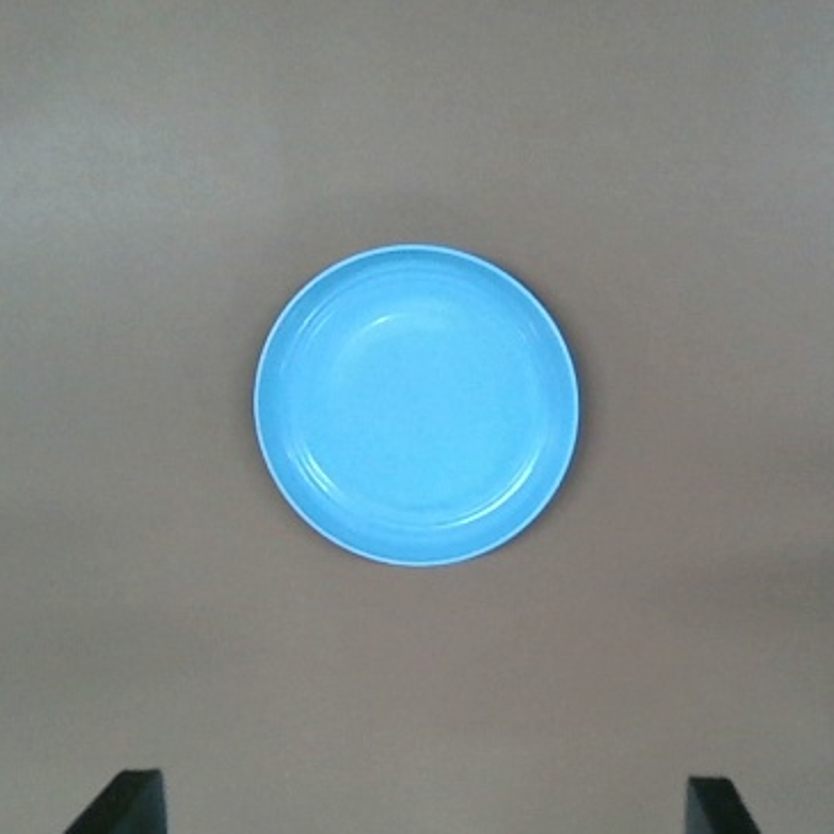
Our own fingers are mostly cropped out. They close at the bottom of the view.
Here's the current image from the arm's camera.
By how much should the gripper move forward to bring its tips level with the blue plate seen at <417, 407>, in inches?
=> 15.7in
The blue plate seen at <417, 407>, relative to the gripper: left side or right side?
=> left
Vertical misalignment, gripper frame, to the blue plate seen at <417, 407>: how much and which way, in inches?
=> 2.2in up
